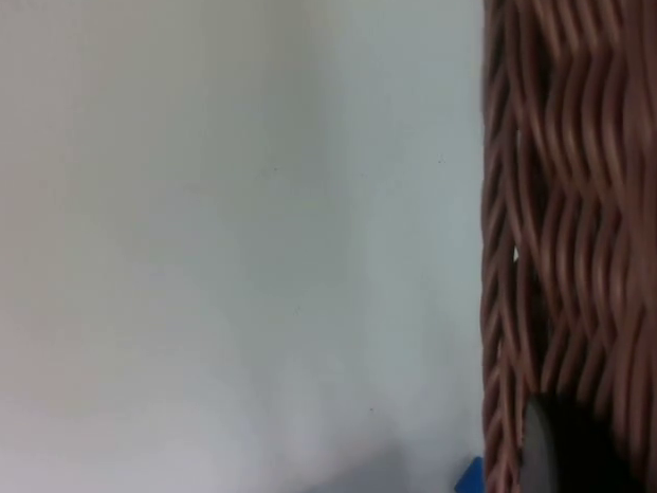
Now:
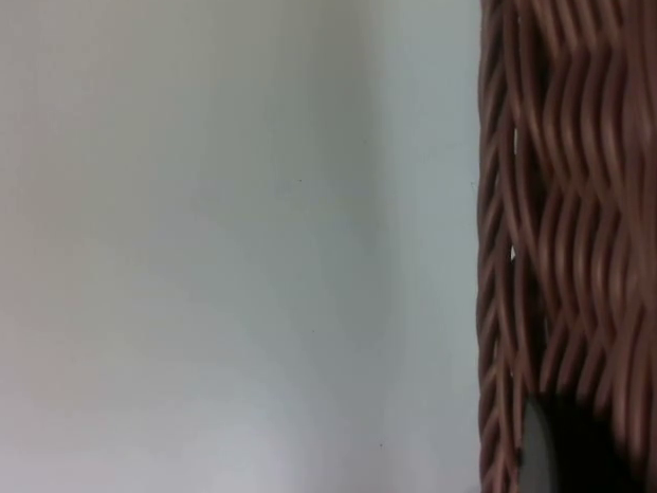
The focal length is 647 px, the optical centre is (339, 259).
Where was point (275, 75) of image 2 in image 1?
[245, 74]
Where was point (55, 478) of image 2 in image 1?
[75, 450]
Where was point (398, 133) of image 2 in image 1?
[365, 118]
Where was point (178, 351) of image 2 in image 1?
[177, 330]
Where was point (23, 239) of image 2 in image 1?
[30, 238]
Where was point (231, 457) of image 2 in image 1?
[234, 424]
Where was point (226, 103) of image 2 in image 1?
[202, 102]
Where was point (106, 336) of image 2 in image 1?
[111, 321]
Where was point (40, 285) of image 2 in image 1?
[48, 277]
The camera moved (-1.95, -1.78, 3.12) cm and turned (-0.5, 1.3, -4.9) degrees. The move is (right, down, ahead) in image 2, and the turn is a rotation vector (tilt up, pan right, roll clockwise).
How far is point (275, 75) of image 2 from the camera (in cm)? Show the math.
Same point in image 1: (245, 74)
Lens distortion: small
With the camera's turn undone = (245, 74) rotated by (0.5, -1.3, 4.9) degrees = (246, 59)
Shift in x = 246 - 275 = -29 px
Pixels from centre = 246 - 339 = -93 px
Depth = (focal length * move right - pixels from centre * move ahead) / shift = (647 * (-1.95) - (-93) * 3.12) / (-29) = (-1261.65 - (-290.16)) / (-29) = -971.49 / (-29) = 33.5 cm
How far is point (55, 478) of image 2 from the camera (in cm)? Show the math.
Same point in image 1: (75, 450)
Lens distortion: small
With the camera's turn undone = (75, 450) rotated by (0.5, -1.3, 4.9) degrees = (43, 422)
Shift in y = 422 - 478 = -56 px
Pixels from centre = 422 - 259 = 163 px
Depth = (focal length * move down - pixels from centre * move ahead) / shift = (647 * (-1.78) - 163 * 3.12) / (-56) = (-1151.66 - 508.56) / (-56) = -1660.22 / (-56) = 29.6 cm
